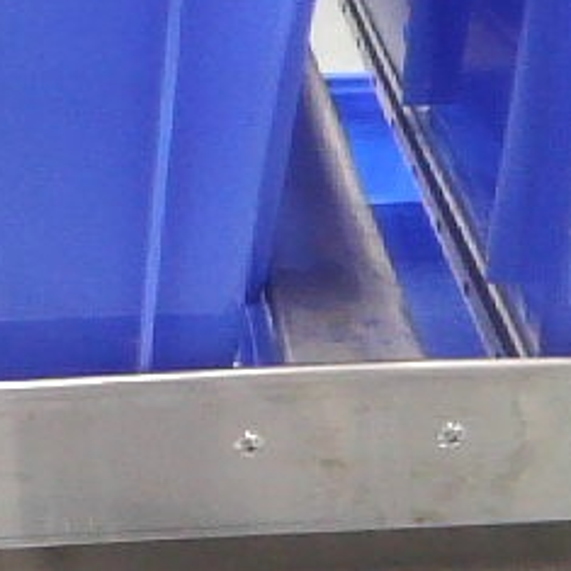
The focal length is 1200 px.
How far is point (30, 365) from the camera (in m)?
0.339
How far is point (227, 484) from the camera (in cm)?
34.8
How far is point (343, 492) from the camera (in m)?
0.352
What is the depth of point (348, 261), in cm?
36.6
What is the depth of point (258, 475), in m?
0.346
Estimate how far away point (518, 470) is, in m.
0.351
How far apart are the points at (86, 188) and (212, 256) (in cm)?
4.0
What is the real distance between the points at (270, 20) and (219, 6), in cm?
1.3
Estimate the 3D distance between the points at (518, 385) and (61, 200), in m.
0.138
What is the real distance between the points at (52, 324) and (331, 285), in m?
0.086
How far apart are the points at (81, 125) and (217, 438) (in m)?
0.104
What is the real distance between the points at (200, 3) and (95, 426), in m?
0.125
